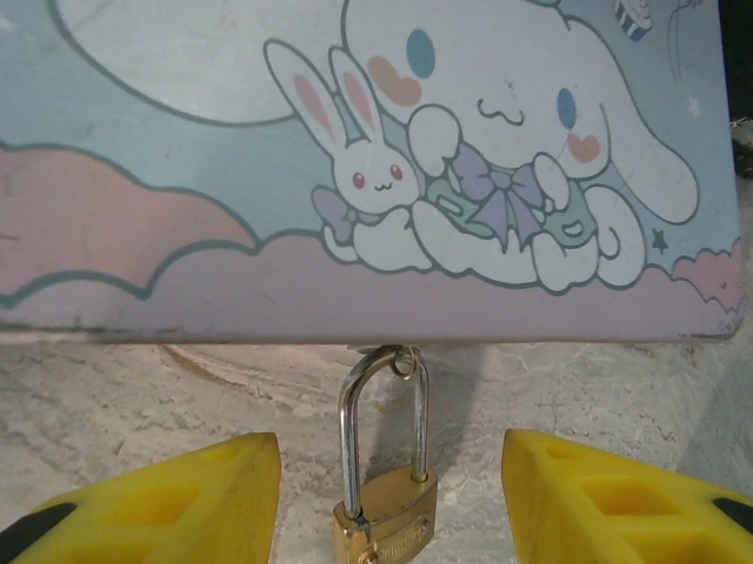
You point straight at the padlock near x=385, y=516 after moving 1 millimetre left and 33 millimetres down.
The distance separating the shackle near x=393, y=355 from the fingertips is 21 millimetres.
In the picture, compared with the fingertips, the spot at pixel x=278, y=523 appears lower.
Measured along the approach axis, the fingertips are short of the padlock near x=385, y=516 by 12 millimetres.
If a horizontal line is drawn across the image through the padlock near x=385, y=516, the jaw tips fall above it.
